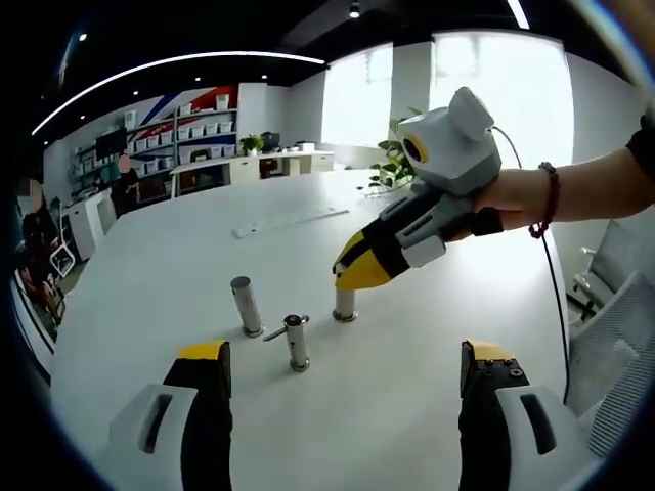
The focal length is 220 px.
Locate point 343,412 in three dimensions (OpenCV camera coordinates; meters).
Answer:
(0.002, 0.134, 0.141)

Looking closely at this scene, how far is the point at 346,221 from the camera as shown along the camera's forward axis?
20.25 inches

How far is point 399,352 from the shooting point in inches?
7.86

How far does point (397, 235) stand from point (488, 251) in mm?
383

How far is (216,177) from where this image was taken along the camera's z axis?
3.99 metres

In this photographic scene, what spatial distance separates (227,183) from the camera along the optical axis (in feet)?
8.69

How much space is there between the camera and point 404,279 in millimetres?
314

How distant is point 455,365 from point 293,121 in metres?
5.87

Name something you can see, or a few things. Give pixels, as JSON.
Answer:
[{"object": "cotter pin", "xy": [274, 331]}]

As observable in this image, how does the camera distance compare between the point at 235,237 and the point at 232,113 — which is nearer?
the point at 235,237

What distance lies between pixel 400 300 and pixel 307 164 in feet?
11.15

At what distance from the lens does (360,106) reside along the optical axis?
3.15m

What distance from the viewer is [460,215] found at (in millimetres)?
147

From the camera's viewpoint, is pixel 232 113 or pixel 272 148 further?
pixel 232 113

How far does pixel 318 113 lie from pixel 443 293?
4810 mm

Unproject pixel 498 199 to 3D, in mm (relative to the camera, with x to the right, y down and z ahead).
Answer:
(131, -41, 142)

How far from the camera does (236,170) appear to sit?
8.124 ft

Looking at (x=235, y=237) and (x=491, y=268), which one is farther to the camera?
(x=235, y=237)
